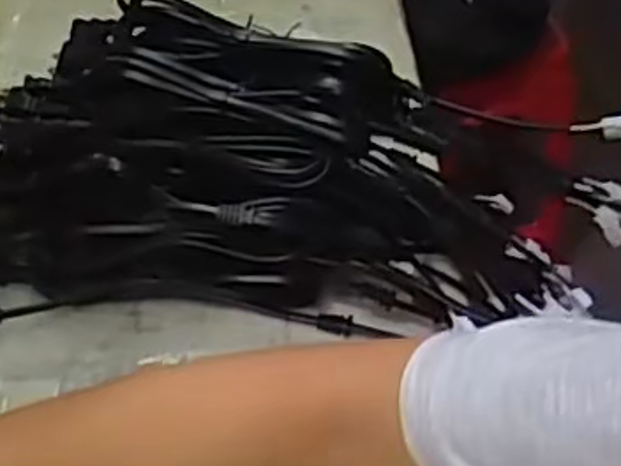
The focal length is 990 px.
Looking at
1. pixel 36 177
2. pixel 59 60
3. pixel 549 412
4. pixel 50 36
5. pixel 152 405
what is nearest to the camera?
pixel 549 412

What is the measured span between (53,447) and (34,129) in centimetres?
28.1

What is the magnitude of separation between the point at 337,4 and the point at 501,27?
1.844 ft

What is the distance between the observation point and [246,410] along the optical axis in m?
0.435

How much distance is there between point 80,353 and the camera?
0.621 metres

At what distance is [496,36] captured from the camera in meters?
1.501

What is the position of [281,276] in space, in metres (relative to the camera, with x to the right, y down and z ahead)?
(-0.019, 0.028, 0.637)

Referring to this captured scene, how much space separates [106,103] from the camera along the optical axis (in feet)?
2.112

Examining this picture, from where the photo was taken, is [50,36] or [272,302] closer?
[272,302]

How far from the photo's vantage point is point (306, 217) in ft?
2.033

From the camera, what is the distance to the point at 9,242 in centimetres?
63.8

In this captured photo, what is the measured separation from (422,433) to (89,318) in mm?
314

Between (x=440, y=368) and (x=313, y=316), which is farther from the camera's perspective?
(x=313, y=316)

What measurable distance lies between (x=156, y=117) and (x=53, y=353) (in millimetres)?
164

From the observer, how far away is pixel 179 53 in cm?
65.6

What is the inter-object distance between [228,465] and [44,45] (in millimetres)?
617

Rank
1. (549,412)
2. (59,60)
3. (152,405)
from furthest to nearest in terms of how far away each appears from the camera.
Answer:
(59,60), (152,405), (549,412)

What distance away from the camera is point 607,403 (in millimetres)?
357

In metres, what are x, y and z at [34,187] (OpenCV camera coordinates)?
(-0.179, -0.029, 0.637)

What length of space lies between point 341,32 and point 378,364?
0.621 meters

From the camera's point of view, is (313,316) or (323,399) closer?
(323,399)

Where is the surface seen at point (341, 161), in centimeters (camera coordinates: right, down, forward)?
(2.0, -4.6, 63.5)

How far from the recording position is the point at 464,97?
1.527 m
